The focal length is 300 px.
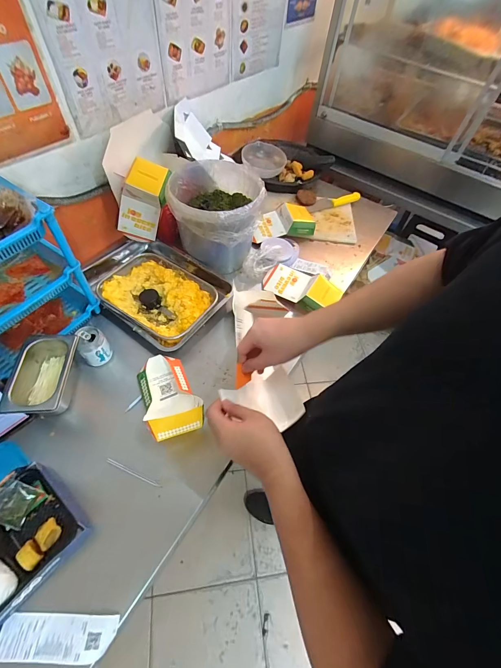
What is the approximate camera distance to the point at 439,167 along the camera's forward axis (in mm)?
1135

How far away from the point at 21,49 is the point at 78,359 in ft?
2.113

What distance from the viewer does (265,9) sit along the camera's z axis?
0.987 m

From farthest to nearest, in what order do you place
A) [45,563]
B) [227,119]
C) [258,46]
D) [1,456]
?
[227,119], [258,46], [1,456], [45,563]

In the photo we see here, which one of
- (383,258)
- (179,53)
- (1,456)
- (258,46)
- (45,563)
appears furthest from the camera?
(383,258)

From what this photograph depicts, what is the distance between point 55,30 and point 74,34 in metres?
0.045

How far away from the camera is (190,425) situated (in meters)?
0.600

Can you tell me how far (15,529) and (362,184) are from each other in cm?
151.5

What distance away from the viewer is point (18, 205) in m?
0.590

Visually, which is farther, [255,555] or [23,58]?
[255,555]

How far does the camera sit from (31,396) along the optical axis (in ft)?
2.089

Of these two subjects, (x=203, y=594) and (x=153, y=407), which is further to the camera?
(x=203, y=594)

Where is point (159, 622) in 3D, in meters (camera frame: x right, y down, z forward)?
(-0.331, 1.052, 1.094)

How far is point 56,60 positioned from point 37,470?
0.866 metres

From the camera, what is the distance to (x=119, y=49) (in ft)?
2.413

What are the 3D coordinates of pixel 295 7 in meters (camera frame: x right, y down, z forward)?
(0.157, -1.152, 1.059)

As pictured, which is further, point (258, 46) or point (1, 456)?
point (258, 46)

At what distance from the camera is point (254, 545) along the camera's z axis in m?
1.256

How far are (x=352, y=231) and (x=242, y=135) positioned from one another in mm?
617

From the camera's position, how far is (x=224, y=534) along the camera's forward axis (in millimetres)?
1270

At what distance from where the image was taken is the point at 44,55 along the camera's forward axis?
2.078 feet

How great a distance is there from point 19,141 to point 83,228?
25.2 centimetres

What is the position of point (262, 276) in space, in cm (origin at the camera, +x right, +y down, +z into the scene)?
(3.9, -17.8, 93.5)
